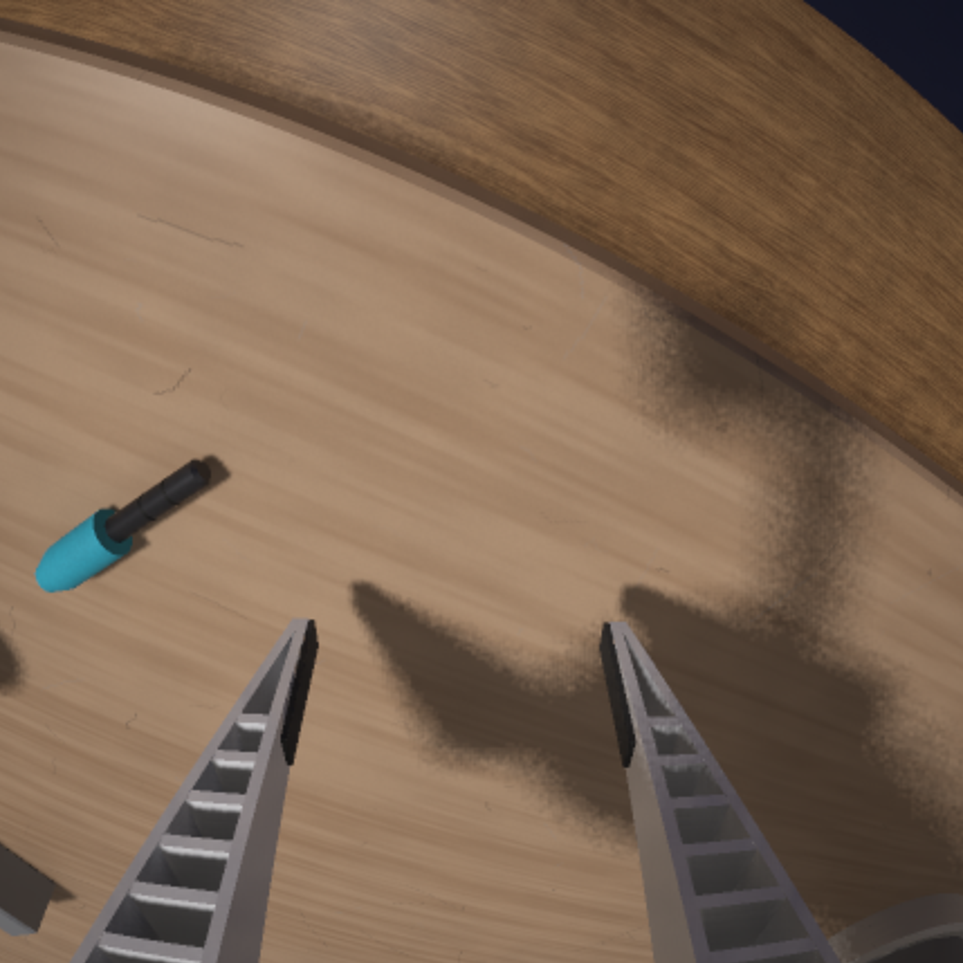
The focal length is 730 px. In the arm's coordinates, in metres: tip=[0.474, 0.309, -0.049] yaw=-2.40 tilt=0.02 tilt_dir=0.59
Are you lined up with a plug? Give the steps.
Plug: at (115, 530)
Where the gripper would land: (461, 569)
Error right in the image: about -0.076 m
Error up in the image: about 0.015 m
Image right, in the arm's axes = (cos(yaw), sin(yaw)) = (cos(-2.40), sin(-2.40)) = (-0.737, -0.675)
Image up, in the arm's axes = (-sin(yaw), cos(yaw)) = (0.675, -0.737)
Move = error right * image right + error up * image up = -0.076 * (-0.737, -0.675) + 0.015 * (0.675, -0.737) = (0.066, 0.040) m
Goal = tip + move = (0.474, 0.309) + (0.066, 0.040) = (0.540, 0.349) m
Length of the move = sqrt(0.066^2 + 0.040^2) = 0.077 m
Lined up (within 0.02 m)? 0.077 >= 0.02, so no
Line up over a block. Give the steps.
Block: at (1, 887)
Where the gripper would land: (461, 569)
Error right in the image: about -0.191 m
Error up in the image: about -0.158 m
Image right, in the arm's axes = (cos(yaw), sin(yaw)) = (cos(-2.40), sin(-2.40)) = (-0.737, -0.675)
Image up, in the arm's axes = (-sin(yaw), cos(yaw)) = (0.675, -0.737)
Move = error right * image right + error up * image up = -0.191 * (-0.737, -0.675) + (-0.158) * (0.675, -0.737) = (0.034, 0.245) m
Goal = tip + move = (0.474, 0.309) + (0.034, 0.245) = (0.508, 0.554) m
Length of the move = sqrt(0.034^2 + 0.245^2) = 0.247 m
Lined up before the move (within 0.02 m)? 0.247 >= 0.02, so no
